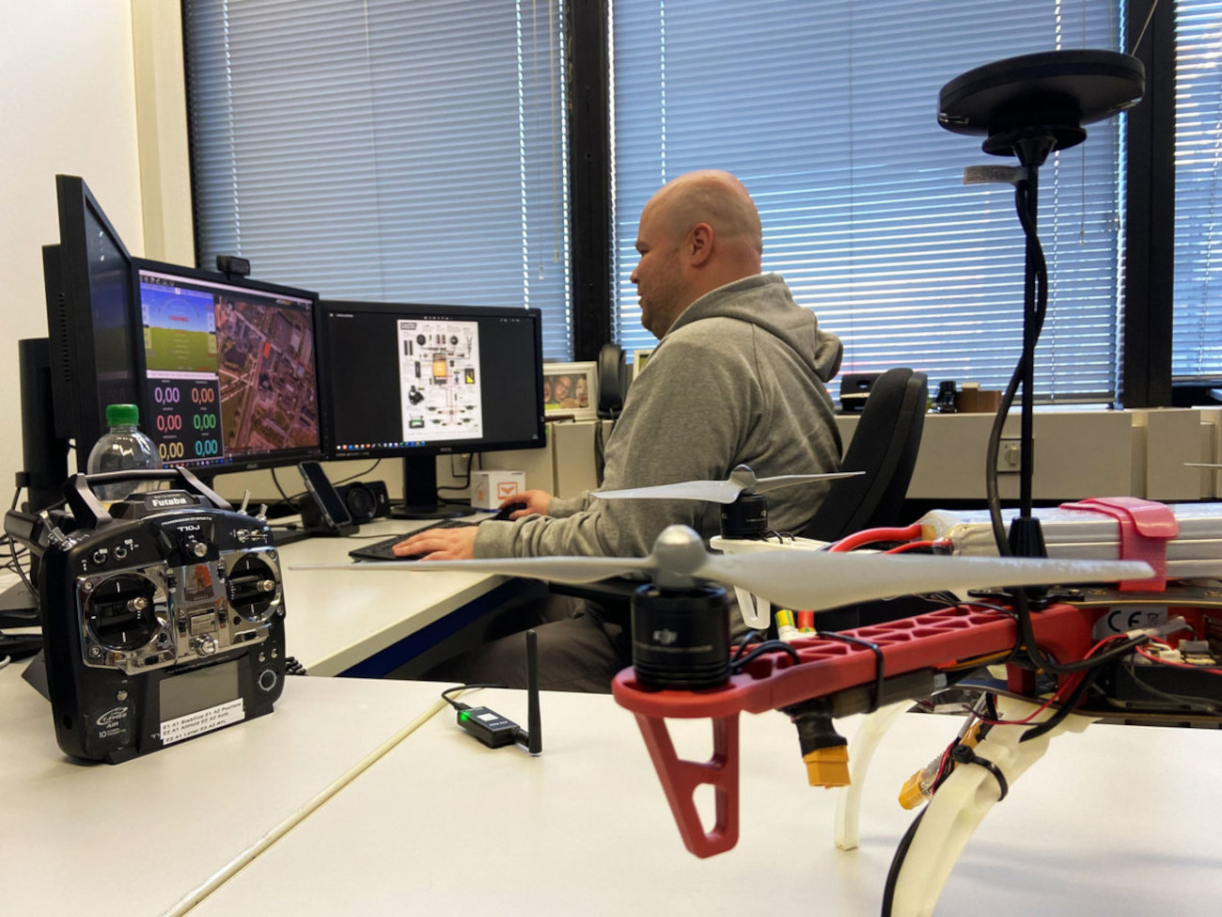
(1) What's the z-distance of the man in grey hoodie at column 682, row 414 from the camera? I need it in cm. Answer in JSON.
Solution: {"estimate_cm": 179.8}
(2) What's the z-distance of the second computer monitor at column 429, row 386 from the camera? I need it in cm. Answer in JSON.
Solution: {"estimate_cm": 251.5}
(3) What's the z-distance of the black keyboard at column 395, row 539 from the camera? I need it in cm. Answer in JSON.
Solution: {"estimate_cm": 204.2}
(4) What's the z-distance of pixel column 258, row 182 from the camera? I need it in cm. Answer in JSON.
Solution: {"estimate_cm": 333.6}
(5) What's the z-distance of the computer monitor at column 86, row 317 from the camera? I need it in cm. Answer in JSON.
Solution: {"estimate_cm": 138.6}
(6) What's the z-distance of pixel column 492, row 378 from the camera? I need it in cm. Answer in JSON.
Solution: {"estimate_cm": 262.2}
